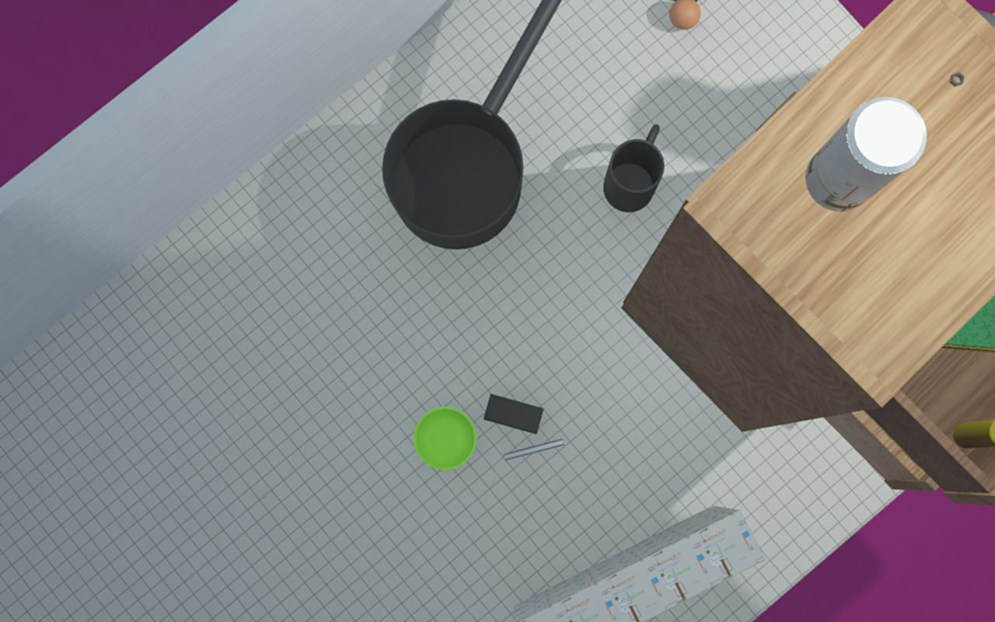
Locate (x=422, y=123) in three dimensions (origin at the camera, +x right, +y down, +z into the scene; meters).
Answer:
(-0.093, -0.234, 1.561)

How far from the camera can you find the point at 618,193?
150.8 cm

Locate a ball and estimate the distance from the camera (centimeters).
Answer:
(685,14), 158.0 centimeters

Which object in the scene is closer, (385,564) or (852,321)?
(852,321)

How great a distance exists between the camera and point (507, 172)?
5.227 feet

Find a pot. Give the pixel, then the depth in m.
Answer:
[462,159], 1.596 m

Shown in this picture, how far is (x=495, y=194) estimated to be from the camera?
5.216ft

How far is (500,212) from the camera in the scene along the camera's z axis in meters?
1.587

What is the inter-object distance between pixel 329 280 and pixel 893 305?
808mm

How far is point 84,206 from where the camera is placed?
1.347 meters

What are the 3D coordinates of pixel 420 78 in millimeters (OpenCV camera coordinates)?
(-100, -299, 1615)

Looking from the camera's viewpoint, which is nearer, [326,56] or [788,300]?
[788,300]

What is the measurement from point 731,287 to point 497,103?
555mm

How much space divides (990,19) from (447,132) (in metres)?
0.654

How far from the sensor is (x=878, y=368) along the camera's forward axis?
95.8 centimetres

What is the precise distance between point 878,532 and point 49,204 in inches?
69.76

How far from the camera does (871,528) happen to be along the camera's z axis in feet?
8.084

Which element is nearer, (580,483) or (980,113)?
(980,113)

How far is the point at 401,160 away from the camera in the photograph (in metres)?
1.598
